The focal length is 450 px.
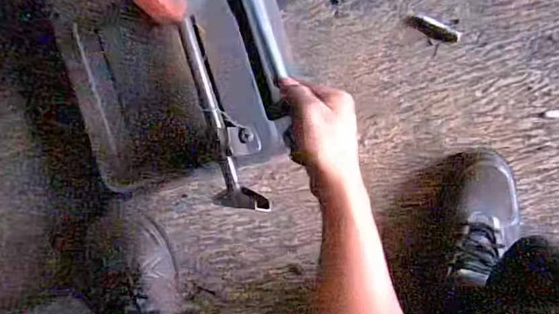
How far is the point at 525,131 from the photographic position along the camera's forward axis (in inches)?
22.41

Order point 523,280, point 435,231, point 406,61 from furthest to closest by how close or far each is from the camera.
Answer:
point 406,61 → point 435,231 → point 523,280

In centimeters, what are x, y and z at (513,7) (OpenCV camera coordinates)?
(31.1, -20.1, 56.6)

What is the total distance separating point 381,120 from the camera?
0.601 meters

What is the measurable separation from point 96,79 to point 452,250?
1.565 ft

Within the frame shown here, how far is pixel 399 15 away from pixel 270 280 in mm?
405

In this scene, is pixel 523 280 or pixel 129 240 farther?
pixel 129 240

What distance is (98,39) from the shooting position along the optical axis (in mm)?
594

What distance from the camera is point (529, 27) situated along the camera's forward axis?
1.842 ft

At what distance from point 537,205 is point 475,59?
0.217m

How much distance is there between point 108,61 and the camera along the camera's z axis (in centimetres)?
60.3

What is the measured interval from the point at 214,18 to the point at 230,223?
0.269 meters

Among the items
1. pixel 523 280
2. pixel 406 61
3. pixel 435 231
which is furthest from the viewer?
pixel 406 61

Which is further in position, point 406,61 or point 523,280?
point 406,61

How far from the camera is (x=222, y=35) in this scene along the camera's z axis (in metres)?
0.588

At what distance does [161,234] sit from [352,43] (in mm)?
366

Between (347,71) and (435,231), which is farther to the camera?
(347,71)

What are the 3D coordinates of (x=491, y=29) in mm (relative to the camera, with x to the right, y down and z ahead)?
(283, -171, 571)

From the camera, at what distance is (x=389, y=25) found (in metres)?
0.598

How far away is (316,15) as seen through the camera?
618 mm

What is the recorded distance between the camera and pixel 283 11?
2.038ft

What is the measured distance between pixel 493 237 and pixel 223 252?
1.194 feet

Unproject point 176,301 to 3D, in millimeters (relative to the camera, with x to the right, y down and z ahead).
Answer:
(-135, 199, 647)
